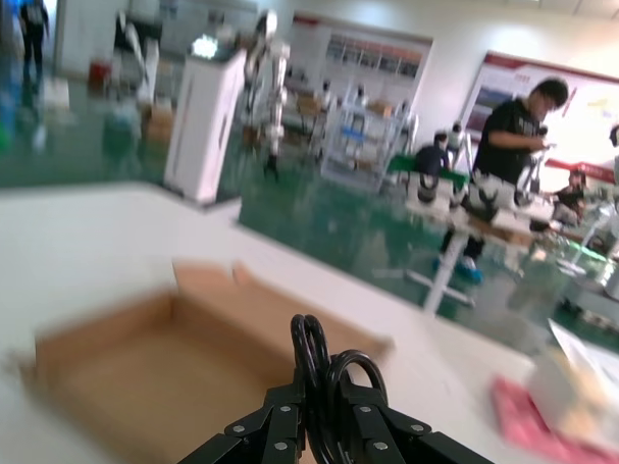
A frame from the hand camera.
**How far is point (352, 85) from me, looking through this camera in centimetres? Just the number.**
640.6

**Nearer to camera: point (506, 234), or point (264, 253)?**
point (264, 253)

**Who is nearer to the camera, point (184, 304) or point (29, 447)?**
point (29, 447)

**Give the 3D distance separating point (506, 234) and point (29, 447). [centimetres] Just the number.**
169.5

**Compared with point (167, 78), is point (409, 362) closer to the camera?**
yes

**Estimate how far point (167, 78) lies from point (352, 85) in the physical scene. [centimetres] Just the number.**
296.6

